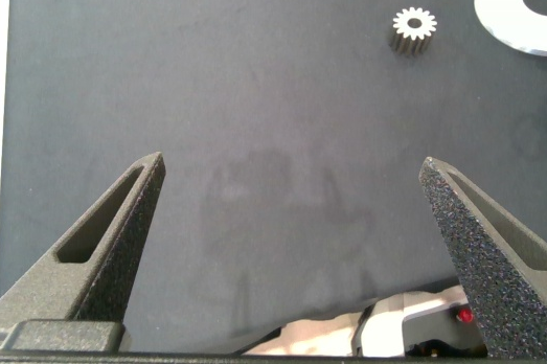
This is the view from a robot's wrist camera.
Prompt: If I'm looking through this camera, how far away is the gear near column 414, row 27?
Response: 35 cm

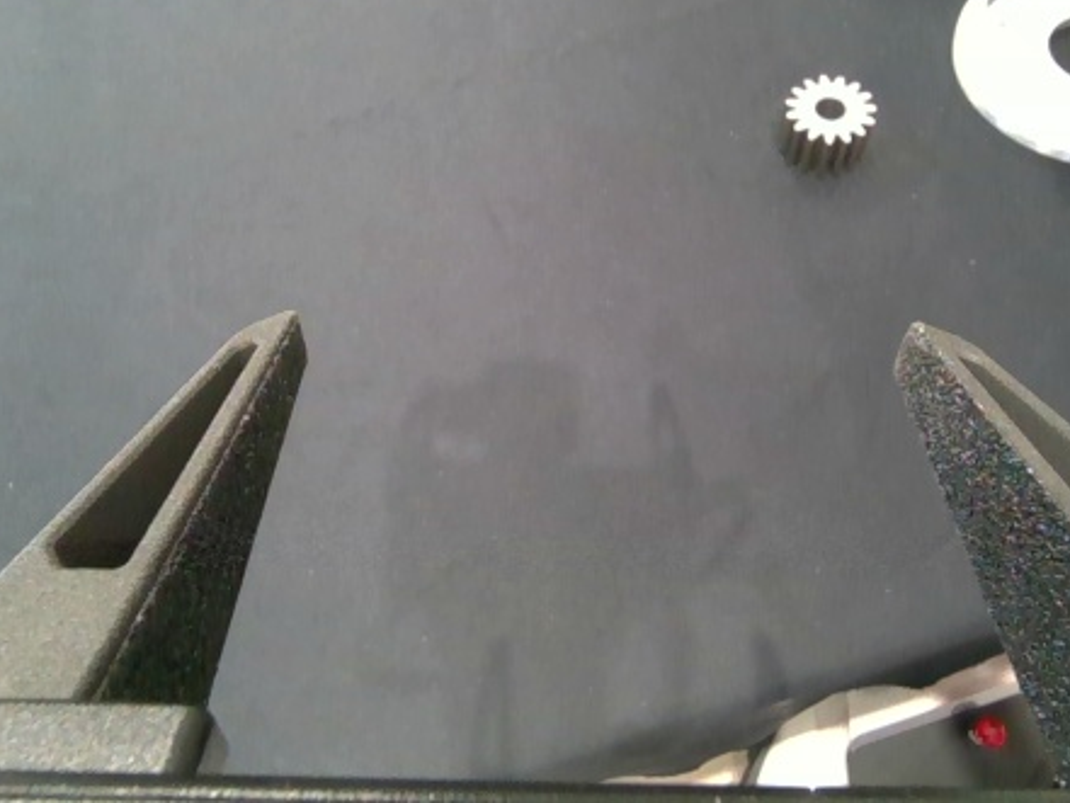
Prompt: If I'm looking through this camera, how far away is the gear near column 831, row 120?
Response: 39 cm

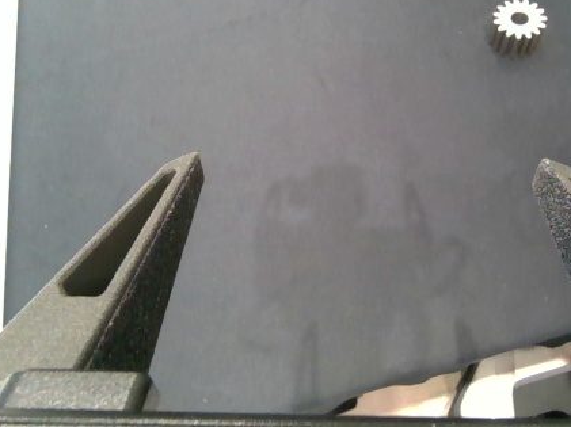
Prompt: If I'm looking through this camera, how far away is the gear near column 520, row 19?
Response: 37 cm

